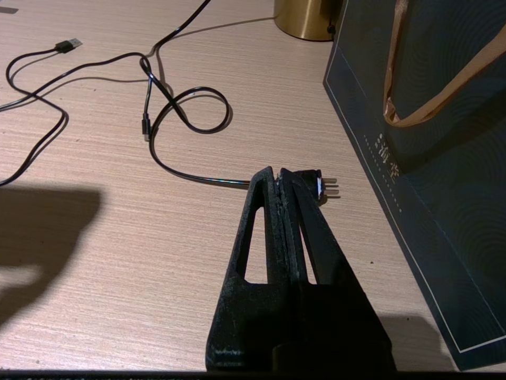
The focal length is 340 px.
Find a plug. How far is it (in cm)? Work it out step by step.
Pixel: (67, 45)
Opposite edges: (56, 50), (79, 41)
Apparent span = √((79 − 56)² + (50 − 41)²) = 25 px
Physical span ≈ 3.2 cm
Distance = focal length × physical span ÷ apparent span = 340 × 3.2 ÷ 25 = 43.5 cm
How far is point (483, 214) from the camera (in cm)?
19.9
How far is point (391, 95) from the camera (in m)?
0.266
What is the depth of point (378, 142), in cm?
30.0
